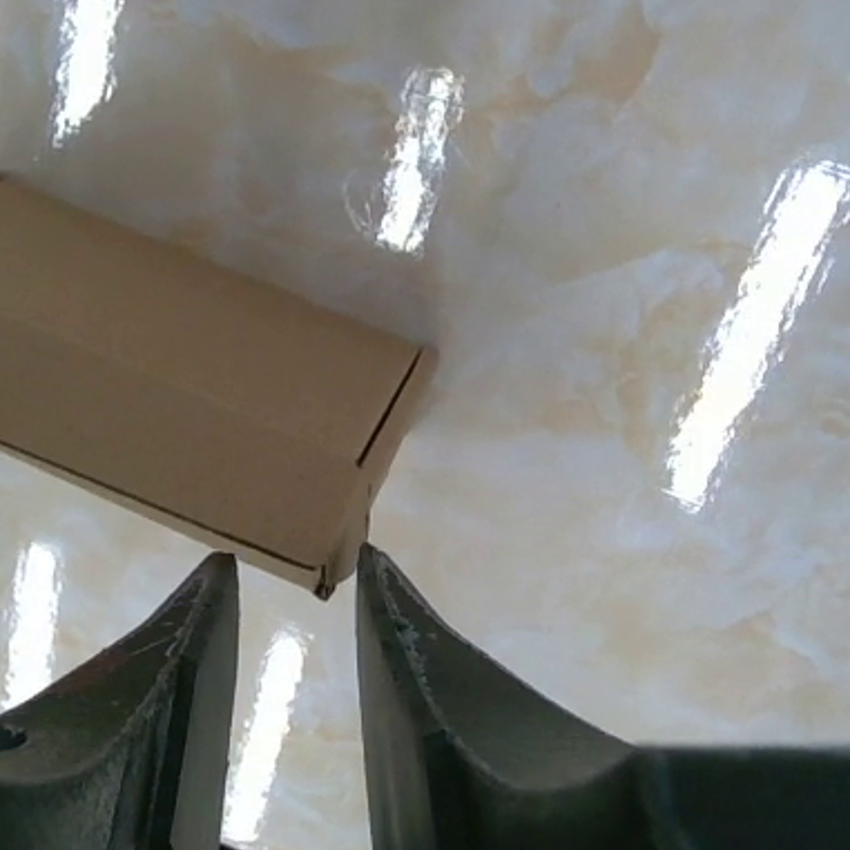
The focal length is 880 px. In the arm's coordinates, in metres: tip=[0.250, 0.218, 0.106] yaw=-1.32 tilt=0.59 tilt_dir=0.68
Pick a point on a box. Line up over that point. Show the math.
Box: at (221, 407)
Where the gripper would land: (297, 567)
Error right in the picture: about -0.017 m
Error up in the picture: about 0.024 m
Picture right, in the arm's axes = (cos(yaw), sin(yaw)) = (cos(-1.32), sin(-1.32)) = (0.248, -0.969)
Picture up, in the arm's axes = (-sin(yaw), cos(yaw)) = (0.969, 0.248)
Move = error right * picture right + error up * picture up = -0.017 * (0.248, -0.969) + 0.024 * (0.969, 0.248) = (0.019, 0.022) m
Goal = tip + move = (0.250, 0.218) + (0.019, 0.022) = (0.269, 0.240) m
Distance to move = sqrt(0.019^2 + 0.022^2) = 0.029 m
Already lined up (within 0.02 m)? 0.029 >= 0.02, so no
